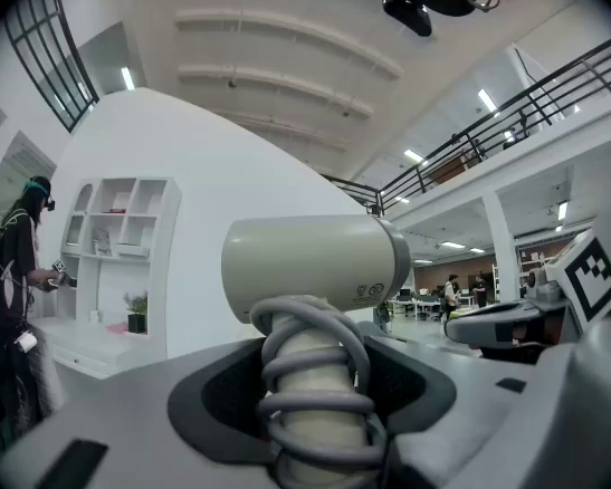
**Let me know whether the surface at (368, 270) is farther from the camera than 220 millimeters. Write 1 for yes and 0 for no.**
0

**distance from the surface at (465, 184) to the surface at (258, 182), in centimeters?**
274.6 centimeters

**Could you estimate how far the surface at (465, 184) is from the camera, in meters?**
1.799 meters

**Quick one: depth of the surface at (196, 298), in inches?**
45.2 inches

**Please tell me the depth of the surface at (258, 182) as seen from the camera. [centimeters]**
151.9 centimeters

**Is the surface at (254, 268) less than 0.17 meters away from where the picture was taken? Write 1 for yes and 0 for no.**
1

